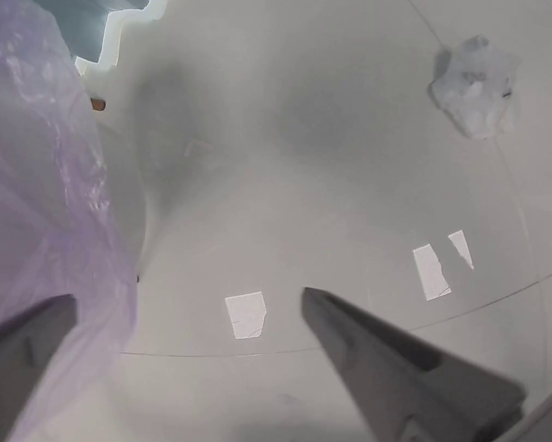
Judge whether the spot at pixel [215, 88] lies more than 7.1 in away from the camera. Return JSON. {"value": true}
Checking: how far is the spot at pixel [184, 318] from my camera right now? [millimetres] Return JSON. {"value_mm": 507}
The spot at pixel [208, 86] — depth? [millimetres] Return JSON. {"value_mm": 456}
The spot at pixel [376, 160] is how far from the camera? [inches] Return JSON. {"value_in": 14.9}
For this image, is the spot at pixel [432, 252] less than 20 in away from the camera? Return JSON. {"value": true}
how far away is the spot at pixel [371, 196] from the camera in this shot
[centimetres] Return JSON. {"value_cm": 38.5}
